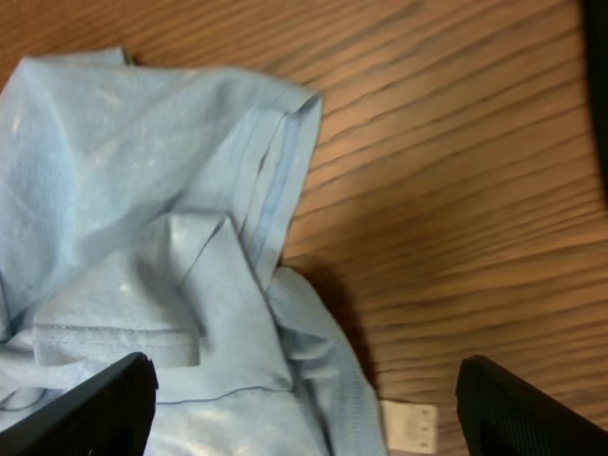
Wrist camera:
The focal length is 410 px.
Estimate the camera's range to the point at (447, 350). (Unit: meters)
0.195 m, roughly.

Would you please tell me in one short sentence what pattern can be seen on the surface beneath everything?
It has a streaky wood-grain pattern.

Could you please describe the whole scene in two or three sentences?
A crumpled, pale blue cloth with visible seams lies on the left side of a brown wooden surface, with a small pale piece near its lower edge. Two dark gripper fingers reach in from the bottom corners, and another dark object is partly visible at the upper right.

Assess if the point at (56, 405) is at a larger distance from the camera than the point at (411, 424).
no

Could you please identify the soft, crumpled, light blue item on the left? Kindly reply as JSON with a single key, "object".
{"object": "cloth"}

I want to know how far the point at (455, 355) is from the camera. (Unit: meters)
It's about 0.195 m away.

